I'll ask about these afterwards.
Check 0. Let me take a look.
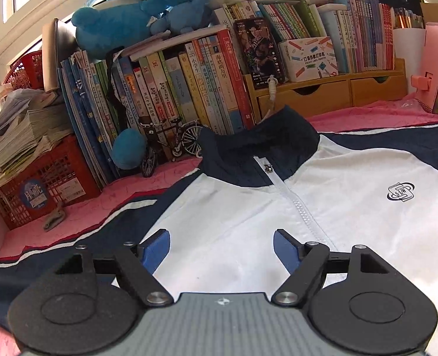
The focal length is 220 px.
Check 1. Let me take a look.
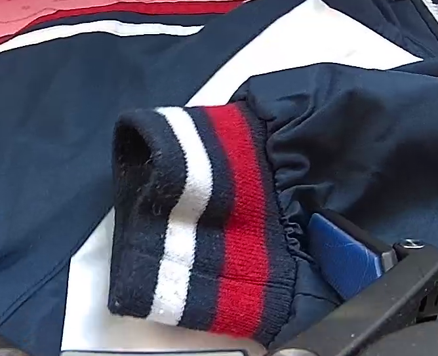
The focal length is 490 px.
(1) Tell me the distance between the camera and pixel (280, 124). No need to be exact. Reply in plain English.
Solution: The distance between the lens and pixel (280, 124) is 14 centimeters.
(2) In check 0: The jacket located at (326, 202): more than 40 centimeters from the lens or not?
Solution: No.
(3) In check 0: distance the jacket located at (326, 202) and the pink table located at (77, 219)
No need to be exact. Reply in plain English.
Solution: A straight line from the jacket located at (326, 202) to the pink table located at (77, 219) would be 39 centimeters long.
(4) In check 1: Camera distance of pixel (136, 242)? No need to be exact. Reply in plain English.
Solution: The range from the camera to pixel (136, 242) is 12 centimeters.
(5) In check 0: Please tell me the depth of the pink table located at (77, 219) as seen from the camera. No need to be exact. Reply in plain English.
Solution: The camera's distance to the pink table located at (77, 219) comes out to 33 centimeters.
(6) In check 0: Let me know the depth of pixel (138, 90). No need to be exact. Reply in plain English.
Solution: Seen from the camera, pixel (138, 90) lies at a depth of 39 centimeters.
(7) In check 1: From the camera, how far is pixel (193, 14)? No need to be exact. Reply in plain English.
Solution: By my estimate, pixel (193, 14) is 24 centimeters from the camera.
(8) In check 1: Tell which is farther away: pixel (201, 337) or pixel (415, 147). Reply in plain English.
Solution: Comparing pixel (415, 147) and pixel (201, 337), the more distant object is pixel (415, 147).
